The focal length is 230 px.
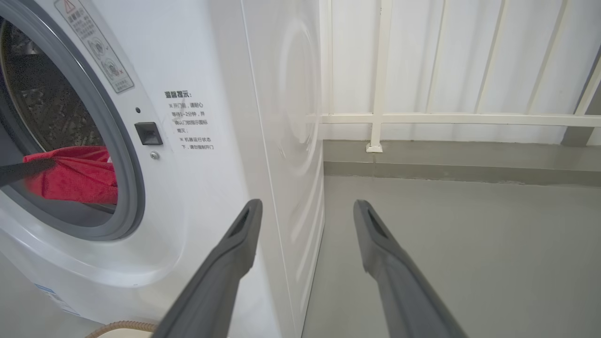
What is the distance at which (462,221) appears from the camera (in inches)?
30.43

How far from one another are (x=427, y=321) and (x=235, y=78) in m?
0.184

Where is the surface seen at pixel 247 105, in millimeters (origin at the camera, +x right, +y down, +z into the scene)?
(-44, -71, 197)

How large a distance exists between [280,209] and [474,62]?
1.137 meters

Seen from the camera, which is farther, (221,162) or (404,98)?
(404,98)

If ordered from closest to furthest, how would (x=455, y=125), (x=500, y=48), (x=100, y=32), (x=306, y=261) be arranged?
(x=100, y=32) < (x=306, y=261) < (x=500, y=48) < (x=455, y=125)

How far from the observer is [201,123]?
0.590 feet

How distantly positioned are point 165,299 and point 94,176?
0.213 m

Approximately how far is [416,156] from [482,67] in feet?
1.465

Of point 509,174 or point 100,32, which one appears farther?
point 509,174

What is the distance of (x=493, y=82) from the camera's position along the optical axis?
3.080 ft

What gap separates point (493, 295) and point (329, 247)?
42.7 centimetres

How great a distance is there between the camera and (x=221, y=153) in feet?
0.622

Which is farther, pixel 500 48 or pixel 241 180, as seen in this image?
pixel 500 48

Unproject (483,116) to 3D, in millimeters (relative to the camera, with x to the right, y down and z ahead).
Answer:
(796, -309, 965)

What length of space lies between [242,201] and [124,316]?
45.1 cm

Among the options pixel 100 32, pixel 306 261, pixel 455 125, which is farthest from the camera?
pixel 455 125

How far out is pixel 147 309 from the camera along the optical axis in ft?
1.304

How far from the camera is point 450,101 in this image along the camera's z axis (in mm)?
1028

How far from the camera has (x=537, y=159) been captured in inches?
36.97

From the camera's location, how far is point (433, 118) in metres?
1.032

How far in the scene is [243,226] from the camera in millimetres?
91

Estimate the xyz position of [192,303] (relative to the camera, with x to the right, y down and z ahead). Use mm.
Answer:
(-28, 31, 61)
